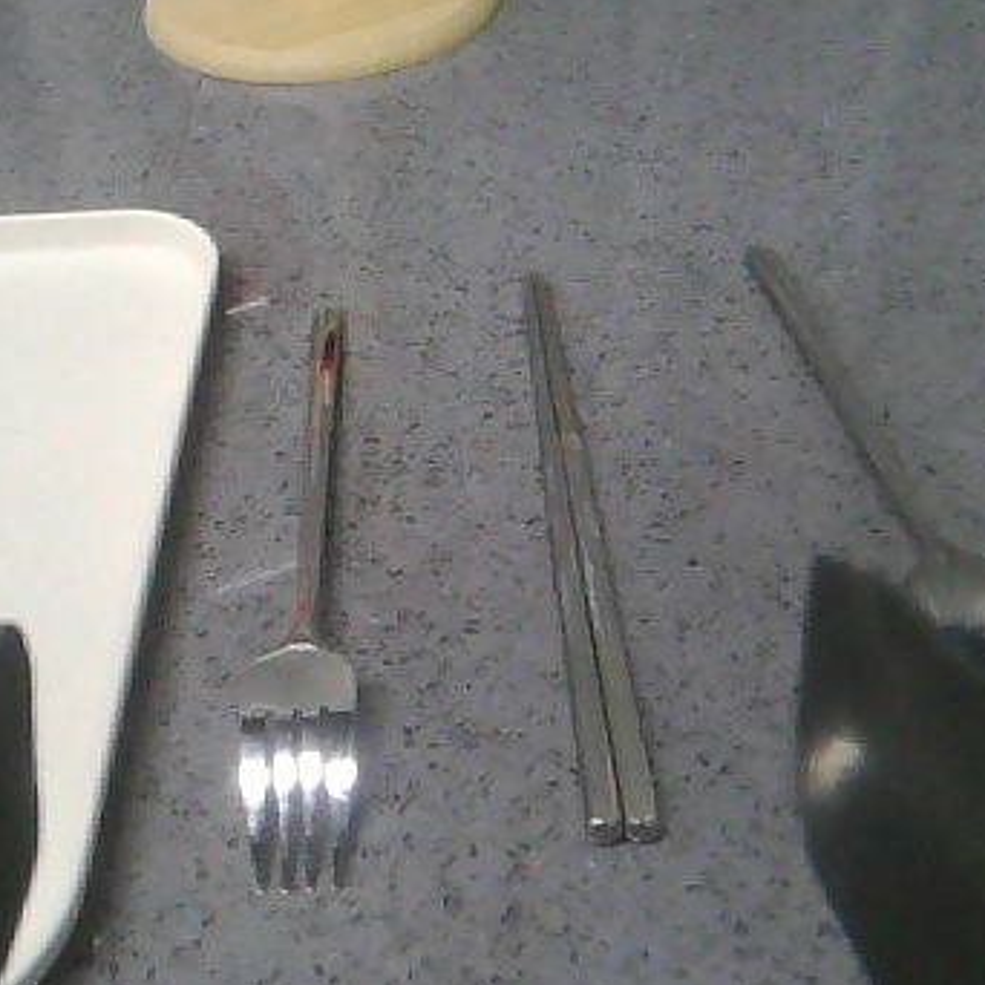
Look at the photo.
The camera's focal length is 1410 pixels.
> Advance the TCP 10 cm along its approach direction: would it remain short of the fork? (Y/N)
Y
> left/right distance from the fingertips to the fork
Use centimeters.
Left by 2.6 cm
